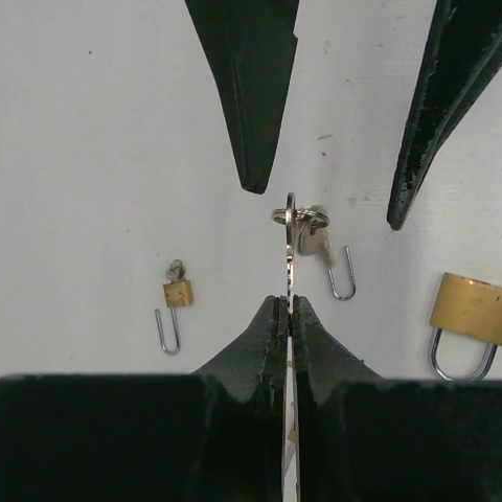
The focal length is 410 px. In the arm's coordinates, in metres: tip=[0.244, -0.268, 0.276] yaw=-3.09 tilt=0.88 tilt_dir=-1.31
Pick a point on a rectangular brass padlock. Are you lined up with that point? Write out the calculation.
Rectangular brass padlock: pixel (476, 309)
Where the gripper would land if it went straight down: (358, 267)
Offset right in the image ≈ 0.104 m
Offset up in the image ≈ -0.034 m
Image right, in the arm's axes = (cos(yaw), sin(yaw)) = (cos(-3.09), sin(-3.09)) = (-0.999, -0.052)
Image up, in the arm's axes = (-sin(yaw), cos(yaw)) = (0.052, -0.999)
Move = offset right × image right + offset up × image up = 0.104 × (-0.999, -0.052) + (-0.034) × (0.052, -0.999) = (-0.106, 0.029) m
Goal = tip + move = (0.244, -0.268) + (-0.106, 0.029) = (0.138, -0.239) m
Distance to move = √((-0.106)² + 0.029²) = 0.110 m
Lined up (within 0.02 m)? 0.110 ≥ 0.02, so no
